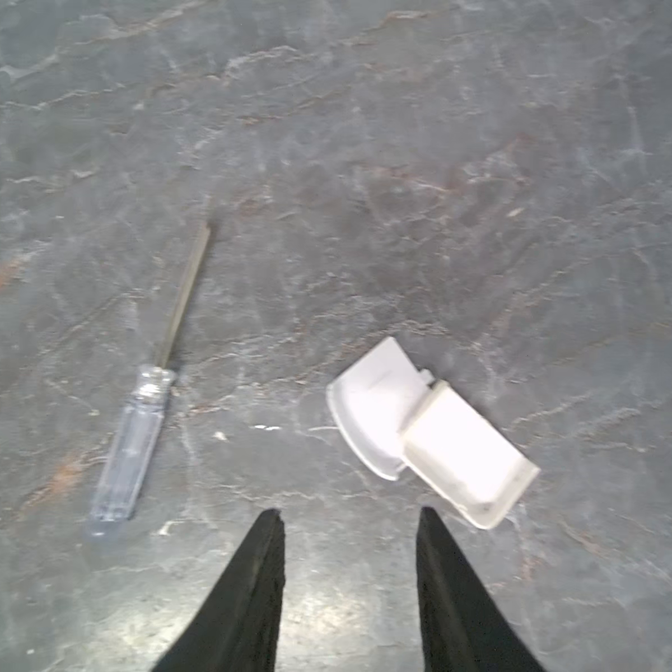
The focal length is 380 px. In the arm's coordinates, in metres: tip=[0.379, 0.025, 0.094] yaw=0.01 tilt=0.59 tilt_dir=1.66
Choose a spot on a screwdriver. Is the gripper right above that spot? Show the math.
Screwdriver: at (144, 409)
Spot straight below the gripper: (356, 459)
Offset right in the image ≈ -0.102 m
Offset up in the image ≈ 0.021 m
Image right, in the arm's axes = (cos(yaw), sin(yaw)) = (cos(0.01), sin(0.01)) = (1.000, 0.010)
Image up, in the arm's axes = (-sin(yaw), cos(yaw)) = (-0.010, 1.000)
Move = offset right × image right + offset up × image up = -0.102 × (1.000, 0.010) + 0.021 × (-0.010, 1.000) = (-0.102, 0.020) m
Target = tip + move = (0.379, 0.025) + (-0.102, 0.020) = (0.277, 0.045) m
Distance to move = √((-0.102)² + 0.020²) = 0.104 m
Lined up (within 0.02 m)? 0.104 ≥ 0.02, so no
